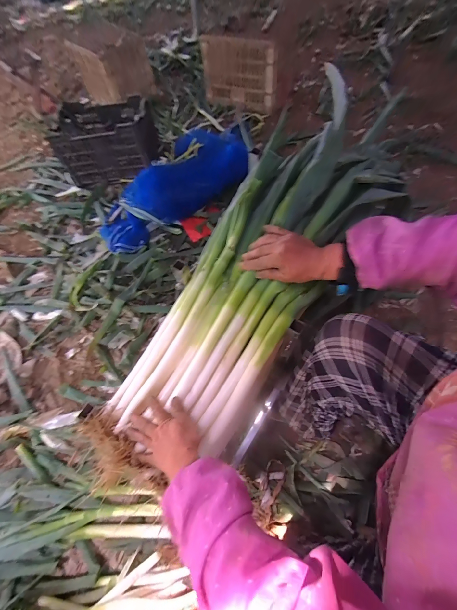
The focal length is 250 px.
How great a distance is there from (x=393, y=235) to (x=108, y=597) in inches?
36.38

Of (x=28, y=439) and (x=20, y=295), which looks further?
(x=20, y=295)

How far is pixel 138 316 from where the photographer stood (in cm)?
97.5

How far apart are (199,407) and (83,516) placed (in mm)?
523

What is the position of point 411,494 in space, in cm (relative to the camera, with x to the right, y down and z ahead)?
(18.8, 19.5, 22.5)

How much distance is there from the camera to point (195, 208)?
1.29 meters

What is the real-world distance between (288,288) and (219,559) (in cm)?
40.0

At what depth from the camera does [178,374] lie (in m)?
0.47

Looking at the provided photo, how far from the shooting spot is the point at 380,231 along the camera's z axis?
1.203 feet

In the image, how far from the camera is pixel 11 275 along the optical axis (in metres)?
1.14

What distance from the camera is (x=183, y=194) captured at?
4.106 ft

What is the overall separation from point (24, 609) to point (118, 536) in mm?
226

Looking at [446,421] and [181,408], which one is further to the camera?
[181,408]

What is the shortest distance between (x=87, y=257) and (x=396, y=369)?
119.3 cm

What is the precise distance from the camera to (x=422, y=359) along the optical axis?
36.2 cm

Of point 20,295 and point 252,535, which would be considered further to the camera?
point 20,295

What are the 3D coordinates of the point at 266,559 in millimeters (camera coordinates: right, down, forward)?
(37, 251, 209)

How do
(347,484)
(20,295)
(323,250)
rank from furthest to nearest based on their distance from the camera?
(20,295) → (347,484) → (323,250)

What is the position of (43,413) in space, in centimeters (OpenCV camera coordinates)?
(-60.4, 36.5, 77.9)

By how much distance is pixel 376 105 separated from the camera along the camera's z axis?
1825mm

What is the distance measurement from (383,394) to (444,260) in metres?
0.21

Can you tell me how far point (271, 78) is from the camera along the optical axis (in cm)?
157.7

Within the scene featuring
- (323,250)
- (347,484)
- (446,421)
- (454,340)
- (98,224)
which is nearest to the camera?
(446,421)
